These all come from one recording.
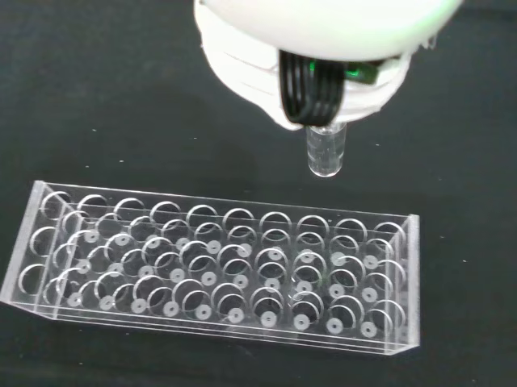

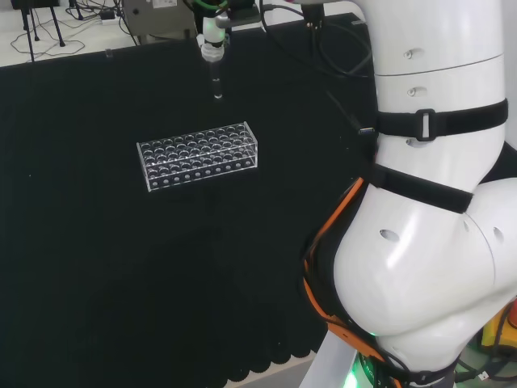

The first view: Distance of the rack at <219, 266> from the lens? 37.4 centimetres.
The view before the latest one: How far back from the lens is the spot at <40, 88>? 44.0 centimetres.
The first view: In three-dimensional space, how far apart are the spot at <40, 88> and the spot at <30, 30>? 6.6 centimetres.
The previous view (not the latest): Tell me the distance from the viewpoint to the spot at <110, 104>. 43.3 centimetres.
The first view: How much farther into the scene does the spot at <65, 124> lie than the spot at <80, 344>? 6.9 centimetres.
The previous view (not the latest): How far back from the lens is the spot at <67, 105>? 43.3 centimetres.
